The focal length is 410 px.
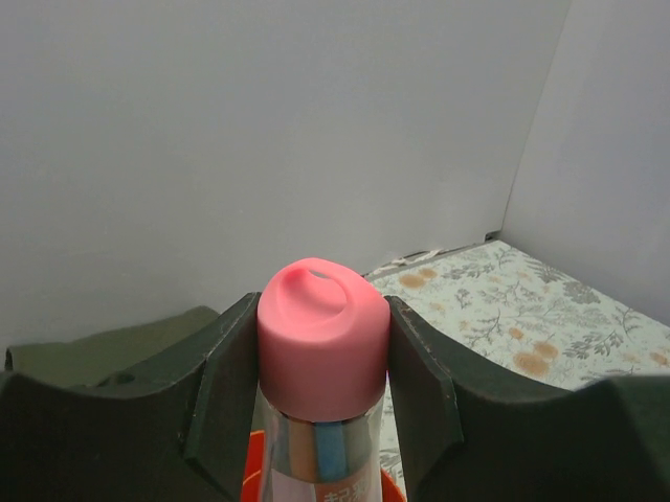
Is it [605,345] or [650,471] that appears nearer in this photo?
[650,471]

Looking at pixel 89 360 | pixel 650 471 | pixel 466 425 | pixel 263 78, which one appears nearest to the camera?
pixel 650 471

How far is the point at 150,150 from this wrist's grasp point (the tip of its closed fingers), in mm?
345

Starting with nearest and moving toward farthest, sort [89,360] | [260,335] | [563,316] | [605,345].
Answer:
[260,335] → [89,360] → [605,345] → [563,316]

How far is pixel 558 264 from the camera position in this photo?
0.730 meters

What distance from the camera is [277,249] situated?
0.557 meters

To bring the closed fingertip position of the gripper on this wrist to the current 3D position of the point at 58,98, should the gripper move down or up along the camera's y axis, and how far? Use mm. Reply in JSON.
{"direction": "up", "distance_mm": 155}

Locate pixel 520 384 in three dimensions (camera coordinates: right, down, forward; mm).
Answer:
(34, 23, 71)

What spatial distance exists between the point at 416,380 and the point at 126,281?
0.443 meters

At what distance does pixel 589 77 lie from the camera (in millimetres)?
631

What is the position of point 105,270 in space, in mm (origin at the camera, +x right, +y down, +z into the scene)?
(-241, 17, 443)

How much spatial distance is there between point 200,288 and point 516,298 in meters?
0.450

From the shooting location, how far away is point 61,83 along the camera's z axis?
0.353 meters

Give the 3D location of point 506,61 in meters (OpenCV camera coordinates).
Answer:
(0.278, -0.300, 0.630)

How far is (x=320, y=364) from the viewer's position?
114 mm

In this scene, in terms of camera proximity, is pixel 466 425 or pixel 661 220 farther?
pixel 661 220

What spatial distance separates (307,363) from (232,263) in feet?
1.408

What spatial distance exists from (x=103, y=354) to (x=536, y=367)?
1.579 feet

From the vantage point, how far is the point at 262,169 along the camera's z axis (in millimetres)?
494

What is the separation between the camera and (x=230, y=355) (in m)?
0.099

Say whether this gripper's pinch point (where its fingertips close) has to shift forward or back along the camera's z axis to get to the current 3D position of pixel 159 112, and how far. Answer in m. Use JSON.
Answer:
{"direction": "forward", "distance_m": 0.256}

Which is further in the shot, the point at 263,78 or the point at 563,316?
the point at 563,316

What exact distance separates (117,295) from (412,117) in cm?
45.1

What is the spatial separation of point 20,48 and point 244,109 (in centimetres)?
19.9

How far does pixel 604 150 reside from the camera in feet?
2.079

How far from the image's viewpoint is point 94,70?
0.362 m

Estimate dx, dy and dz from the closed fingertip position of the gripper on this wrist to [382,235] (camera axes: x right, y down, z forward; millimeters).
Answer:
(90, -48, 508)
